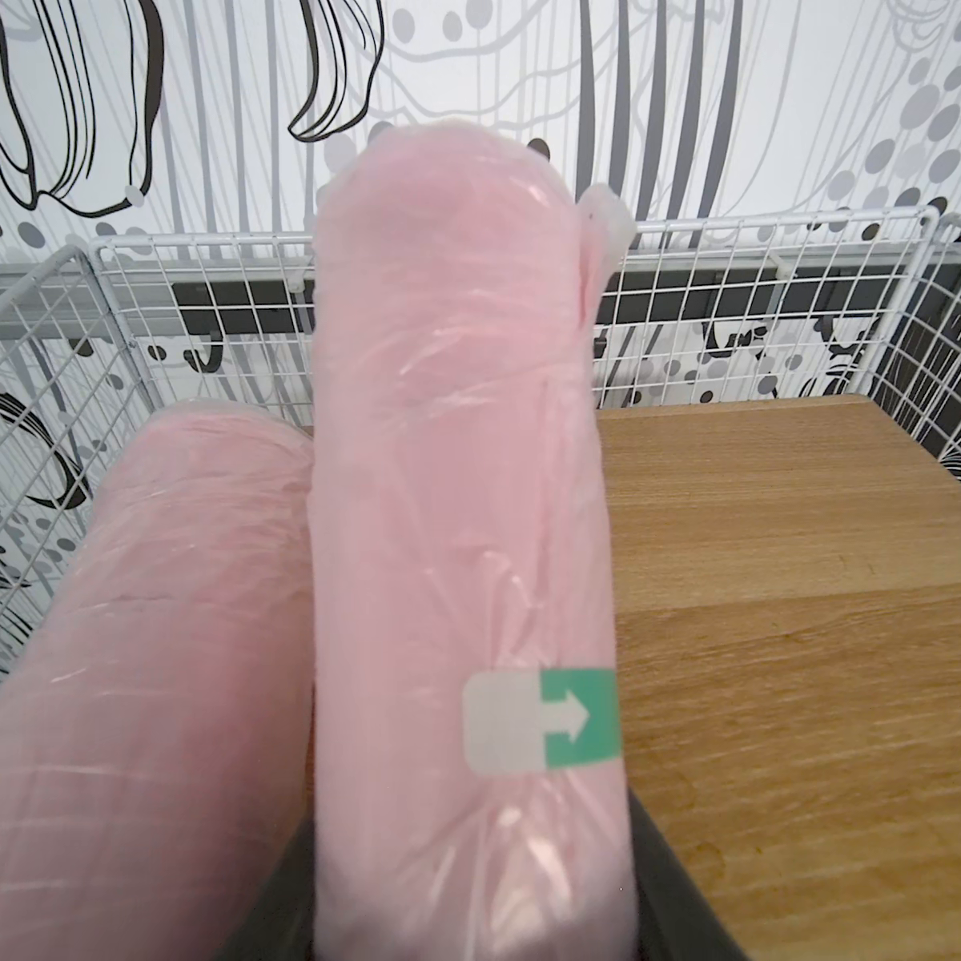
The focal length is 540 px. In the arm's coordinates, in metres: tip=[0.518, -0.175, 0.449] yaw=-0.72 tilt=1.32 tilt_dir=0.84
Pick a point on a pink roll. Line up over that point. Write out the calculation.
Pink roll: pixel (118, 818)
Going straight down, the gripper lands at: (465, 844)
Offset right in the image ≈ -0.053 m
Offset up in the image ≈ -0.008 m (measured in the arm's xy plane; from this camera angle, the point appears above the landing spot)
Image right, in the arm's axes = (cos(yaw), sin(yaw)) = (cos(-0.72), sin(-0.72)) = (0.752, -0.659)
Image up, in the arm's axes = (-sin(yaw), cos(yaw)) = (0.659, 0.752)
Move = offset right · image right + offset up · image up = -0.053 · (0.752, -0.659) + (-0.008) · (0.659, 0.752) = (-0.045, 0.029) m
Target = tip + move = (0.518, -0.175) + (-0.045, 0.029) = (0.473, -0.146) m
Length of the move = √((-0.045)² + 0.029²) = 0.054 m
Lined up before moving (within 0.02 m)? 0.054 ≥ 0.02, so no
